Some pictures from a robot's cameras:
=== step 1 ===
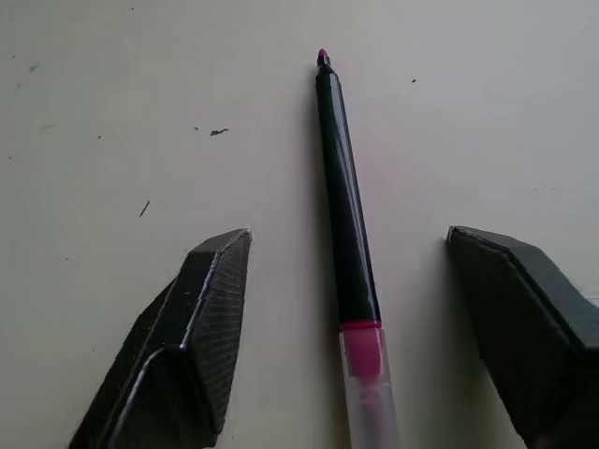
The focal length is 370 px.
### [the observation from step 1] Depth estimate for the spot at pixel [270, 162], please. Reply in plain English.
The range from the camera to the spot at pixel [270, 162] is 119 millimeters.

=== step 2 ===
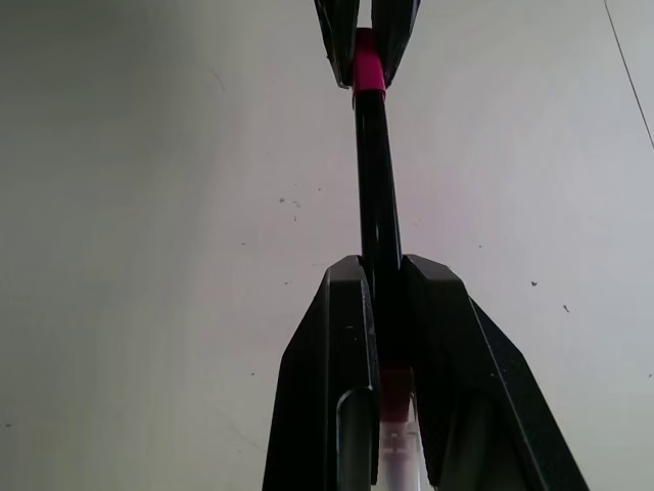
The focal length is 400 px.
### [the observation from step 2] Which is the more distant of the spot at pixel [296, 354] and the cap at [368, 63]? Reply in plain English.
Comparing the cap at [368, 63] and the spot at pixel [296, 354], the more distant object is the cap at [368, 63].

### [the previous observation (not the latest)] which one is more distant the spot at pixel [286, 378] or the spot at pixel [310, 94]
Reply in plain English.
Of the spot at pixel [286, 378] and the spot at pixel [310, 94], the more distant from the viewpoint is the spot at pixel [310, 94].

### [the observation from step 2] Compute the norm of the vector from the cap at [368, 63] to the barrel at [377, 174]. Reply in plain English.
Straight-line distance, the cap at [368, 63] to the barrel at [377, 174]: 37 millimeters.

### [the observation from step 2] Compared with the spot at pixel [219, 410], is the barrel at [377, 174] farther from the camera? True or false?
false

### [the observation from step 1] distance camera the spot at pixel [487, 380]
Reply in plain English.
Seen from the camera, the spot at pixel [487, 380] lies at a depth of 85 millimeters.

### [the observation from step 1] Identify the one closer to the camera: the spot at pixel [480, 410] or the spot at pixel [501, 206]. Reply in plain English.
Of the spot at pixel [480, 410] and the spot at pixel [501, 206], the one in front from the camera's view is the spot at pixel [480, 410].

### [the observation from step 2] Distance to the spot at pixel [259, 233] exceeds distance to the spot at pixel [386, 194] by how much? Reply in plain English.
Subtracting the depth of the spot at pixel [386, 194] from that of the spot at pixel [259, 233] gives 74 millimeters.

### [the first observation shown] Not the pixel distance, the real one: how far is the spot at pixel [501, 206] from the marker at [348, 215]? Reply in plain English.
A straight line from the spot at pixel [501, 206] to the marker at [348, 215] would be 46 millimeters long.

